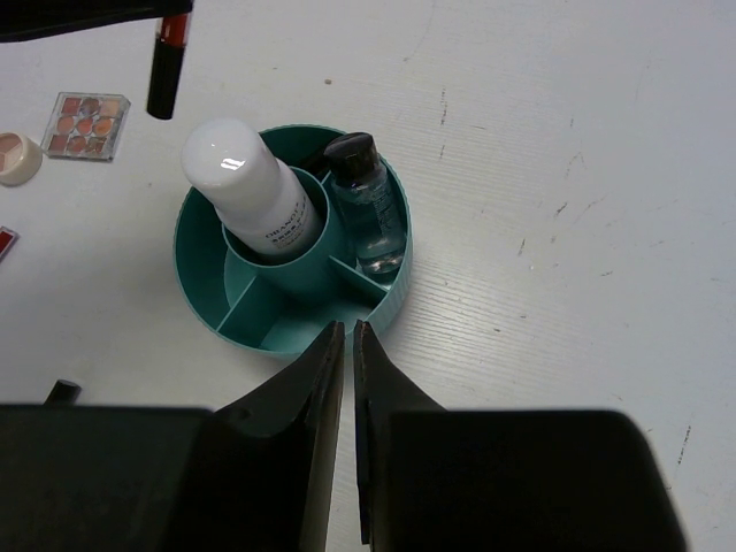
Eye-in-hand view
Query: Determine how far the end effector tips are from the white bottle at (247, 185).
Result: 8.4 centimetres
